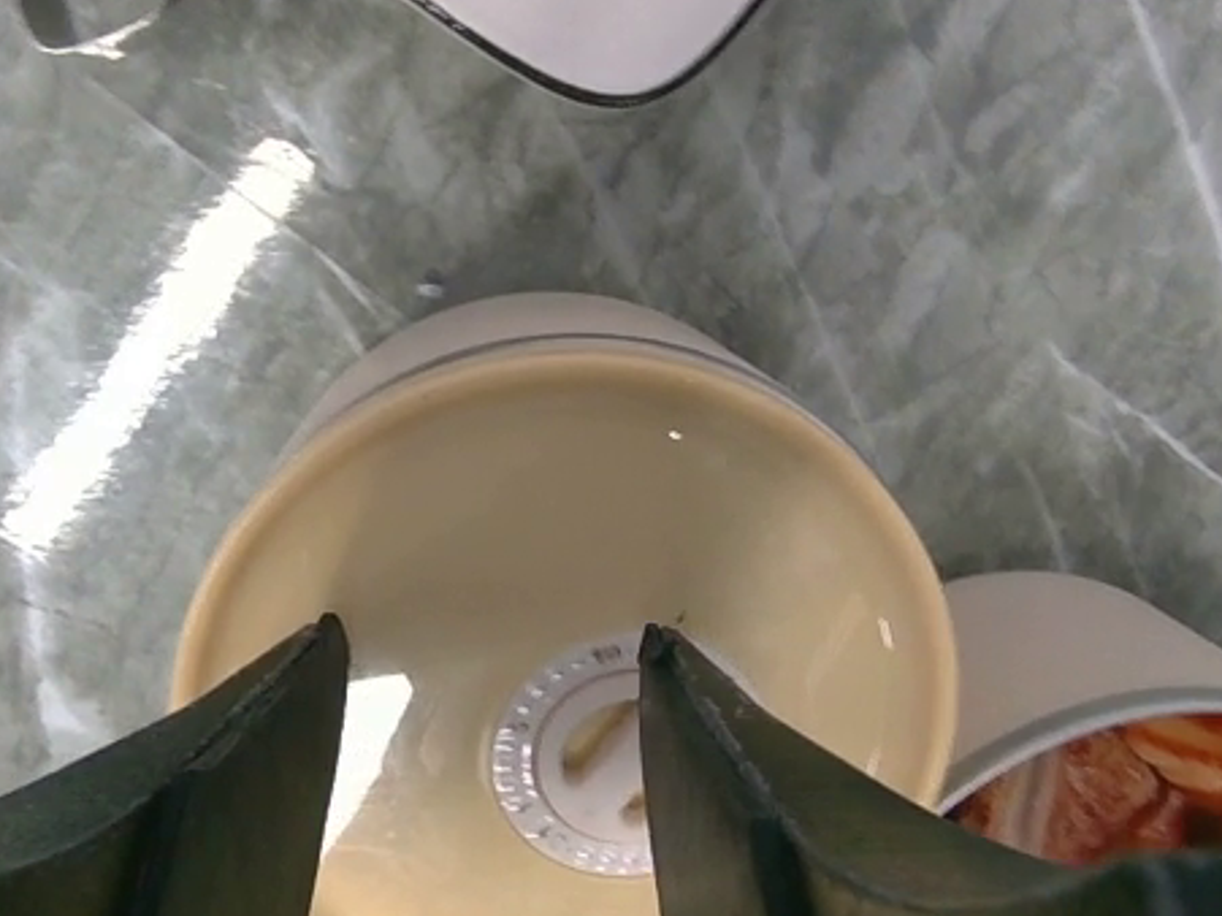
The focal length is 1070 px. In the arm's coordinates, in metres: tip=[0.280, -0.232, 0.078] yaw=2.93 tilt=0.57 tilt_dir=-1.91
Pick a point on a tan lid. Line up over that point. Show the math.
Tan lid: at (491, 518)
Where the gripper would land: (485, 645)
Gap right in the picture ~ 0.000 m
Gap up in the picture ~ 0.018 m
Picture right, in the arm's axes = (cos(yaw), sin(yaw)) = (cos(2.93), sin(2.93)) = (-0.978, 0.210)
Picture up, in the arm's axes = (-sin(yaw), cos(yaw)) = (-0.210, -0.978)
Move = gap right * picture right + gap up * picture up = 0.000 * (-0.978, 0.210) + 0.018 * (-0.210, -0.978) = (-0.004, -0.018) m
New position = tip + move = (0.280, -0.232) + (-0.004, -0.018) = (0.276, -0.250) m
Distance to move = sqrt((-0.004)**2 + (-0.018)**2) = 0.018 m
Lined up before moving (within 0.02 m)? 0.018 < 0.02, so yes
